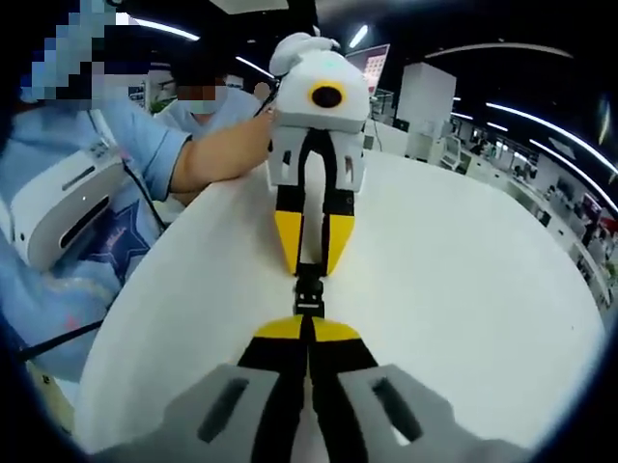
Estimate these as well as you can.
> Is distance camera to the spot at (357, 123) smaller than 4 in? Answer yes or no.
no
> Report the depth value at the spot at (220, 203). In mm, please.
251 mm
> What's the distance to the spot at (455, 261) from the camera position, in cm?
20 cm
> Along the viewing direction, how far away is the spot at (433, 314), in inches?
5 in
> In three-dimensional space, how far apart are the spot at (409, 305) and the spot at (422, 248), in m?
0.09 m
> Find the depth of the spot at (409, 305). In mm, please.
148 mm
